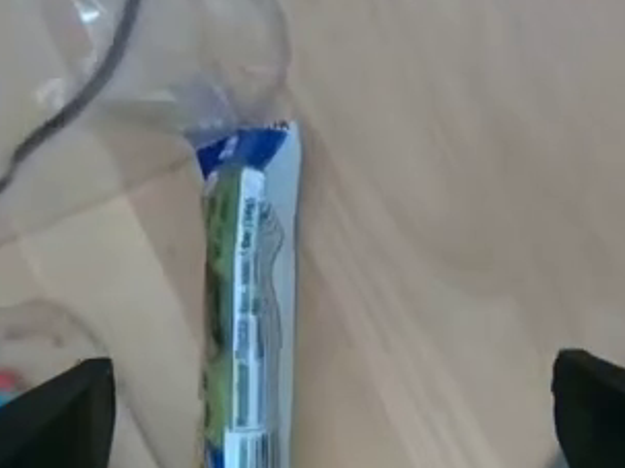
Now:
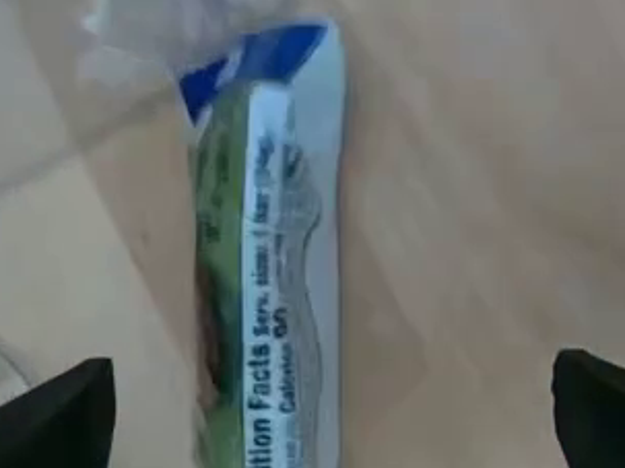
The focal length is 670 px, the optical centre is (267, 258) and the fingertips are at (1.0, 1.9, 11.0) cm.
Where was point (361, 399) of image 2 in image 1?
[308, 357]
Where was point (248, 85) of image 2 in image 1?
[239, 167]
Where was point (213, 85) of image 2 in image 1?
[218, 156]
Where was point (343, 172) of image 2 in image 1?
[298, 214]
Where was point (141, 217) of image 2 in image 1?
[167, 235]
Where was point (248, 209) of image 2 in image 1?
[239, 239]
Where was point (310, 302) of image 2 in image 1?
[275, 294]
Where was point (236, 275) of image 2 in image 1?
[230, 278]
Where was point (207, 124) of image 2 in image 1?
[215, 183]
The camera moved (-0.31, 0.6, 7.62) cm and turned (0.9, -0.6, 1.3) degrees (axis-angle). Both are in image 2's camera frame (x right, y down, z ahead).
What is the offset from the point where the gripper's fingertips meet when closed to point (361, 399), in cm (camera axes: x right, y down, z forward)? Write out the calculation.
Match in image 1: (308, 357)
Lens distortion: small
Corrected for the turn = (308, 357) rotated by (-0.9, 0.6, -1.3) degrees = (318, 367)
Parallax in x = 318 − 361 = -43 px
Pixels from centre = 318 − 267 = 51 px
Depth = (focal length × move right − pixels from centre × move ahead) ÷ parallax = (670 × (-0.31) − 51 × 7.62) ÷ (-43) = (-207.7 − 388.62) ÷ (-43) = -596.32 ÷ (-43) = 13.9 cm
Right of the camera = (x − centre x) × depth ÷ focal length = (361 − 267) × 13.9 ÷ 670 = 2.0 cm
Down from the camera = (y − centre y) × depth ÷ focal length = (399 − 258) × 13.9 ÷ 670 = 2.9 cm
From the fingertips = (right, down, depth) − fingertips = (2.0, 2.9, 13.9) − (1.0, 1.9, 11.0) = (1.0, 1.0, 2.9) cm
Between the fingers? no
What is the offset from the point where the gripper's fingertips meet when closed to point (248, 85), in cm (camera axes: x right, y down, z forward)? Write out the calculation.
Match in image 1: (239, 167)
Lens distortion: small
Corrected for the turn = (239, 167) rotated by (-0.9, 0.6, -1.3) degrees = (244, 178)
Parallax in y = 178 − 85 = 93 px
Pixels from centre = 178 − 258 = -80 px
Depth = (focal length × move down − pixels from centre × move ahead) ÷ parallax = (670 × 0.6 − (-80) × 7.62) ÷ 93 = (402 − (-609.6)) ÷ 93 = 1011.6 ÷ 93 = 10.9 cm
Right of the camera = (x − centre x) × depth ÷ focal length = (248 − 267) × 10.9 ÷ 670 = -0.3 cm
Down from the camera = (y − centre y) × depth ÷ focal length = (85 − 258) × 10.9 ÷ 670 = -2.8 cm
From the fingertips = (right, down, depth) − fingertips = (-0.3, -2.8, 10.9) − (1.0, 1.9, 11.0) = (-1.3, -4.7, -0.1) cm
Between the fingers? no
